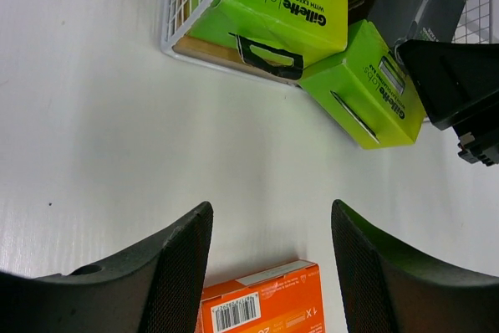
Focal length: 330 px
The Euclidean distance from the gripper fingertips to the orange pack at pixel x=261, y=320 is 114 millimetres.
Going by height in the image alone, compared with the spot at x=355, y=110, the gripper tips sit lower.
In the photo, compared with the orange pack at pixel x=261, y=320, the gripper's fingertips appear higher.
